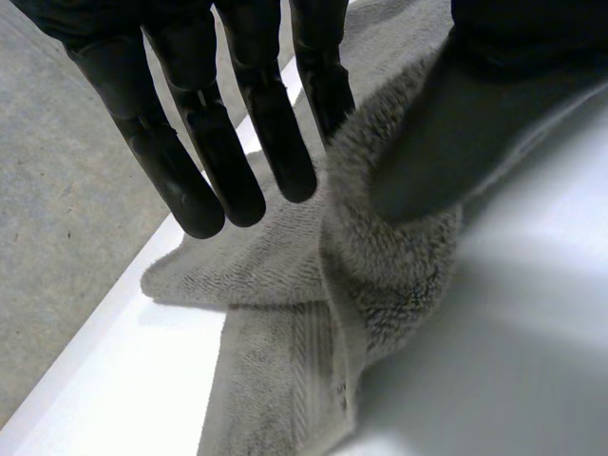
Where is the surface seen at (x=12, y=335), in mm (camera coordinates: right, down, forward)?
(-432, 155, 546)

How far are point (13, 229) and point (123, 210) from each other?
0.15 m

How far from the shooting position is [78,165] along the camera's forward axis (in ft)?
1.88

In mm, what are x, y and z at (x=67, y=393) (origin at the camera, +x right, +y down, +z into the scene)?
(-272, 187, 424)

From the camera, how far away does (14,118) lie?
527 mm

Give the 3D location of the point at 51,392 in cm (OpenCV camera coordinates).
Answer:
(-32.0, 20.4, 46.7)

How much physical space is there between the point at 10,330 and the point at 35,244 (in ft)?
0.43

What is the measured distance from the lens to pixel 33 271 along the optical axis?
1.816 ft

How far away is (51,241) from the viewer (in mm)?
563

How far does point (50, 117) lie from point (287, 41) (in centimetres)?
45.0

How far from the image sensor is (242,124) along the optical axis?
0.69 meters

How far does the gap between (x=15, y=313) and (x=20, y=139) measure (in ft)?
0.84

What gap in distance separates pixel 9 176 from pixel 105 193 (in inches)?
4.88

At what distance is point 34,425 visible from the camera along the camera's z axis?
1.417 ft

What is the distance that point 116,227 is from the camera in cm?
61.0

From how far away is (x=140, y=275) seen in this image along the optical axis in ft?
1.80

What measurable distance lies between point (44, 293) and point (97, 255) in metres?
0.09

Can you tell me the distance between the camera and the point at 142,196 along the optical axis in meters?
0.63
